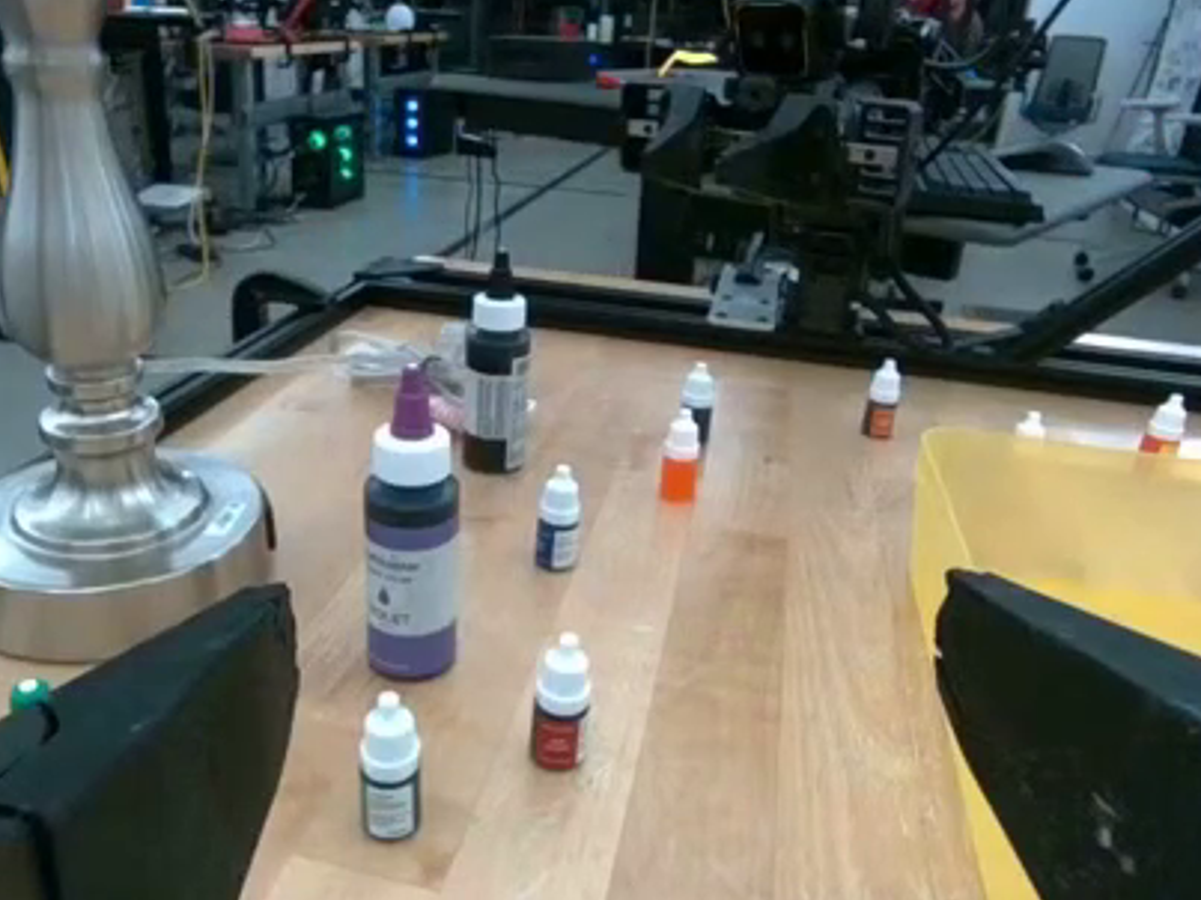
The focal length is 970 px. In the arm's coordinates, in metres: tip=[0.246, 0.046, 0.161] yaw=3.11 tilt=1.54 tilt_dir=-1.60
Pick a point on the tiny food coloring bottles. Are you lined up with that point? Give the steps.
Tiny food coloring bottles: pixel (561, 517)
Where the gripper would land if it went straight down: below the image
Gap right in the image ≈ 0.014 m
Gap up in the image ≈ 0.296 m
Image right, in the arm's axes = (cos(yaw), sin(yaw)) = (cos(3.11), sin(3.11)) = (-1.000, 0.032)
Image up, in the arm's axes = (-sin(yaw), cos(yaw)) = (-0.032, -1.000)
Move = gap right × image right + gap up × image up = 0.014 × (-1.000, 0.032) + 0.296 × (-0.032, -1.000) = (-0.023, -0.296) m
Goal = tip + move = (0.246, 0.046) + (-0.023, -0.296) = (0.223, -0.250) m
Distance to move = √((-0.023)² + (-0.296)²) = 0.297 m
Lined up (within 0.02 m)? 0.297 ≥ 0.02, so no
